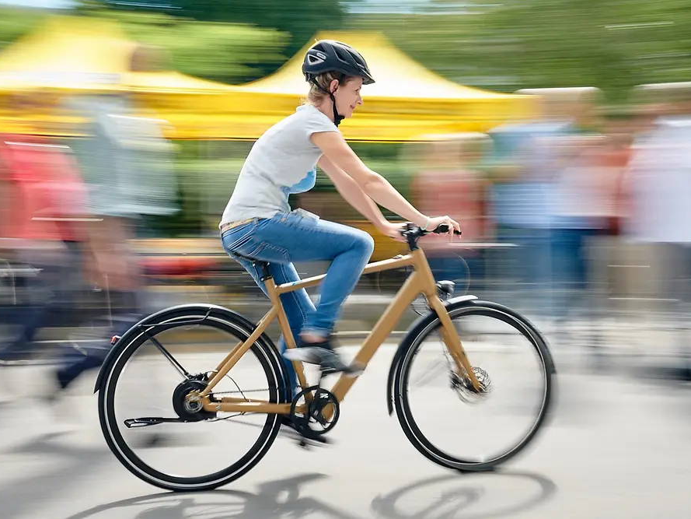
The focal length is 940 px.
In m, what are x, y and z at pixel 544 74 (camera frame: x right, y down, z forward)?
(3.07, -2.86, 14.45)

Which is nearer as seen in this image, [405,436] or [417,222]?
[417,222]

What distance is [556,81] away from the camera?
1438cm

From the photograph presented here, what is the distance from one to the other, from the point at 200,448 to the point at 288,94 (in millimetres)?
5086

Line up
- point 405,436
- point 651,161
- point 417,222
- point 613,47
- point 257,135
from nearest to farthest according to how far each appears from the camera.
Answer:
point 417,222 → point 405,436 → point 651,161 → point 257,135 → point 613,47

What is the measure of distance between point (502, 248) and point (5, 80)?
4422mm

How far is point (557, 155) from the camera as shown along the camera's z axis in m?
6.28

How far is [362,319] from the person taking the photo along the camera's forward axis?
6351 mm

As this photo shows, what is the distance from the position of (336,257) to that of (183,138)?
16.4 ft

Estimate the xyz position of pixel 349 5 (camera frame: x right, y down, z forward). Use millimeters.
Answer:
(67, -4355, 16110)

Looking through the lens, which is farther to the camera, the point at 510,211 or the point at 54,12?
the point at 54,12

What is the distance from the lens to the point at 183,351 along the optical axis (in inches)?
148

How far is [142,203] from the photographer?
539cm

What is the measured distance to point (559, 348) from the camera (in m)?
6.16

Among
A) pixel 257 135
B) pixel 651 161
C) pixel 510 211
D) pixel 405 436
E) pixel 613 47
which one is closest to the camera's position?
pixel 405 436

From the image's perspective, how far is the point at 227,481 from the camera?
3.74 m

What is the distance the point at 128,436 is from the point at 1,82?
16.7ft

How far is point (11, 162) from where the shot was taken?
5.44 meters

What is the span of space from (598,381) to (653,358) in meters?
0.67

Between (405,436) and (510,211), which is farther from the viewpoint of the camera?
(510,211)

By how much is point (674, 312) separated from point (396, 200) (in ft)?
9.51

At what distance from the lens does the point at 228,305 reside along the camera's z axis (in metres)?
7.58

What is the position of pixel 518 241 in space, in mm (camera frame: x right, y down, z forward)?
(1300, -134, 7014)
